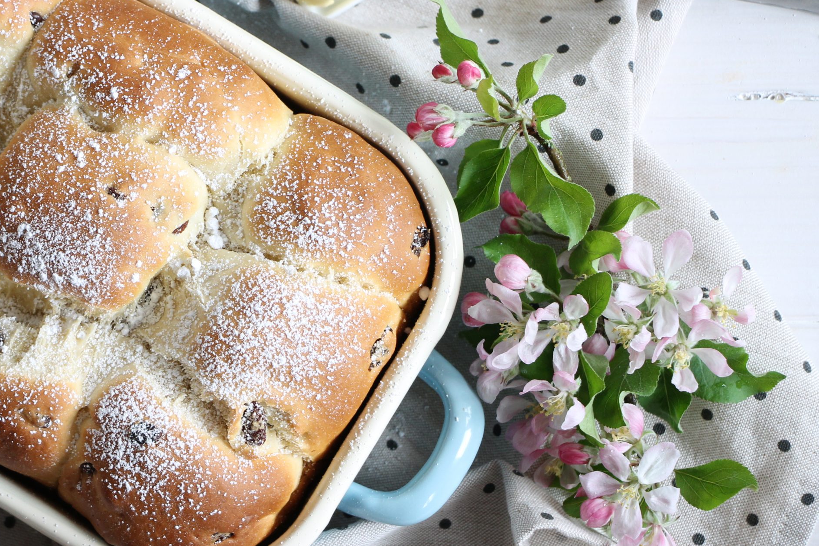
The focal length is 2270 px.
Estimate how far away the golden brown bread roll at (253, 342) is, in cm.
88.2
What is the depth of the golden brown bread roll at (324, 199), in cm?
89.2
